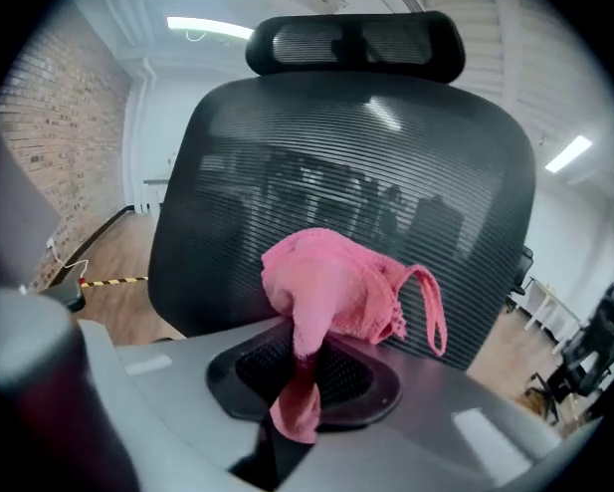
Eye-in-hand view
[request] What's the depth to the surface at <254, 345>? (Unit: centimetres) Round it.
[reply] Around 6 cm.
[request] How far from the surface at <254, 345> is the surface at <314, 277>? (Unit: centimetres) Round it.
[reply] Straight line: 5 cm.
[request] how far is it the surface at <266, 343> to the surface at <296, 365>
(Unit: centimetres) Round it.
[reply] Approximately 4 cm.
